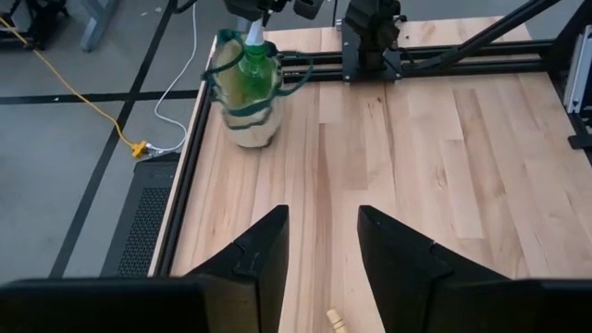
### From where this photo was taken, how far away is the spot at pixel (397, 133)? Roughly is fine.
Approx. 0.6 meters.

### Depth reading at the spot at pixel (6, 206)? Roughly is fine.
Approx. 1.7 meters.

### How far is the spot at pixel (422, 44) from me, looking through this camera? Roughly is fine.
Approx. 0.7 meters.

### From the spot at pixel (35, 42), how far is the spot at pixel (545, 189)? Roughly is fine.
Approx. 3.1 meters.

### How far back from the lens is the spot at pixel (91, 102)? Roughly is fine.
Approx. 2.0 meters.

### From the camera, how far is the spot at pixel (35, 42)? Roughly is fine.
Approx. 2.2 meters.

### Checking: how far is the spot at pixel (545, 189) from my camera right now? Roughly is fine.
Approx. 0.5 meters.

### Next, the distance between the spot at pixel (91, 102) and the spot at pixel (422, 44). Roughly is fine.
Approx. 2.1 meters.

